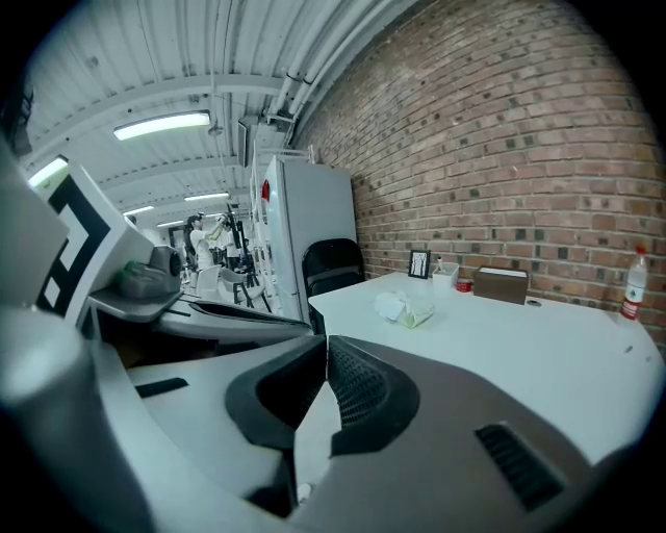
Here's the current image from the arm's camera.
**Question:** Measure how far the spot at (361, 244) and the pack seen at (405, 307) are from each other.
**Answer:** 86.9 cm.

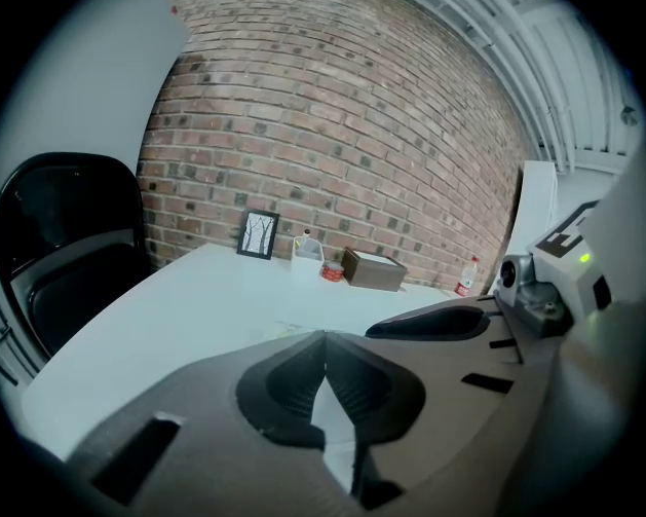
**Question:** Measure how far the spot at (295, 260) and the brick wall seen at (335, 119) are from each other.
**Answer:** 47.4 cm.

